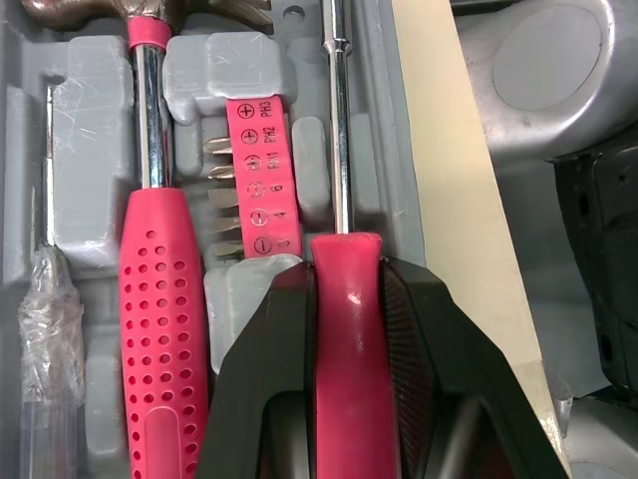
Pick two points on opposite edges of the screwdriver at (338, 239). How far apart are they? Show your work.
Physical size ≈ 1.7 cm
Opposite edges: (312, 241), (381, 238)
Size in the image = √((381 − 312)² + (241 − 238)²) = 69 px
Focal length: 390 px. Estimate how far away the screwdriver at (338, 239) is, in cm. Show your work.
Depth = focal length × physical size ÷ size in the image = 390 × 1.7 ÷ 69 = 9.6 cm
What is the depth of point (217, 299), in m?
0.104
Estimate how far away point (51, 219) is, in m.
0.107
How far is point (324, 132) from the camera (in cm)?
11.6
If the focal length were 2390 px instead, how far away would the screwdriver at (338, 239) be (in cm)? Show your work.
Depth = focal length × physical size ÷ size in the image = 2390 × 1.7 ÷ 69 = 58.9 cm
